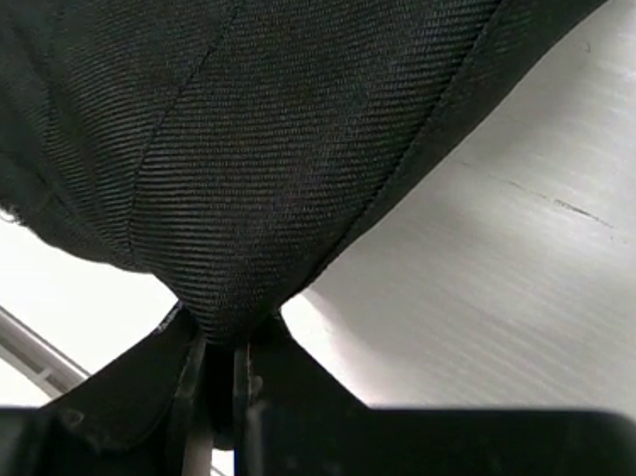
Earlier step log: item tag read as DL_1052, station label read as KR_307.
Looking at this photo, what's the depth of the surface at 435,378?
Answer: About 186mm.
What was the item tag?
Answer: The item tag was DL_1052.
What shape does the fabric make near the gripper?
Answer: It narrows to a point, like a funnel.
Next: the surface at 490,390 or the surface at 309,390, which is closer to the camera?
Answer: The surface at 309,390.
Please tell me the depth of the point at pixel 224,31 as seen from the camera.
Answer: About 143mm.
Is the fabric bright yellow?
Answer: No, it's black.
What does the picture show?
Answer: A gripper at the bottom edge pinches a piece of black ribbed fabric above a pale, smooth surface.
